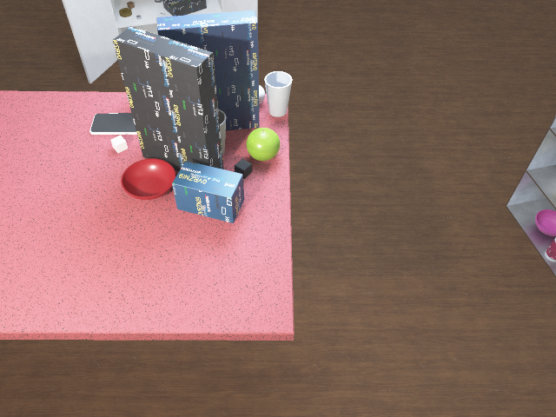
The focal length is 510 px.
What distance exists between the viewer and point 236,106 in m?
1.190

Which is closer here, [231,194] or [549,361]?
[231,194]

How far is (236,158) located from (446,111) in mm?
1918

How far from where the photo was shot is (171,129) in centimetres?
105.5

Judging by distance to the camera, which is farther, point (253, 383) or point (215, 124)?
point (253, 383)

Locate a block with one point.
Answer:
[119,143]

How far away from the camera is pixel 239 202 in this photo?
106.6 cm

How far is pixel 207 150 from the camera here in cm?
104.9

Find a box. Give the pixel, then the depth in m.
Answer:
(208,191), 1.008 m

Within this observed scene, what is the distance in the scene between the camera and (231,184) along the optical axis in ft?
3.348

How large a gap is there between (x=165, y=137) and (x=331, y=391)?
44.71 inches

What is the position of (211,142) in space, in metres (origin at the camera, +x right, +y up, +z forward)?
(-0.137, 0.137, 1.053)

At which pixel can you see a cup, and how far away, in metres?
[278, 94], 1.215 metres

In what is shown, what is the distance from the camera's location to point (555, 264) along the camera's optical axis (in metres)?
2.131

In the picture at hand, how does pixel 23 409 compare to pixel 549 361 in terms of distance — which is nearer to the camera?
pixel 23 409

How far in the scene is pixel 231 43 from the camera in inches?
41.78

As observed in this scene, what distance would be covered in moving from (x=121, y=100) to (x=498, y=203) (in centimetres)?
177.1

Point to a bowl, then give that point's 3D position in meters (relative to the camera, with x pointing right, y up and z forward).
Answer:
(148, 179), at (-0.287, 0.064, 1.130)

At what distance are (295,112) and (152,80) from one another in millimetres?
1815

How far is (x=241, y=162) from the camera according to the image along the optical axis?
1.134 metres

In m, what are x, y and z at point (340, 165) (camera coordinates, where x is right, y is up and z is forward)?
(0.302, 0.209, 2.489)
